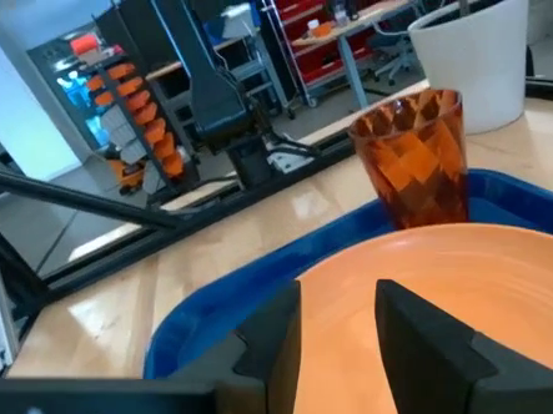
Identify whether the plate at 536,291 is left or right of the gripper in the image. Right.
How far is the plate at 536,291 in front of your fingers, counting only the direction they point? 11.4 centimetres.
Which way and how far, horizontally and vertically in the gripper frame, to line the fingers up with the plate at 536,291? 13.1 centimetres to the right, then 6.5 centimetres down.
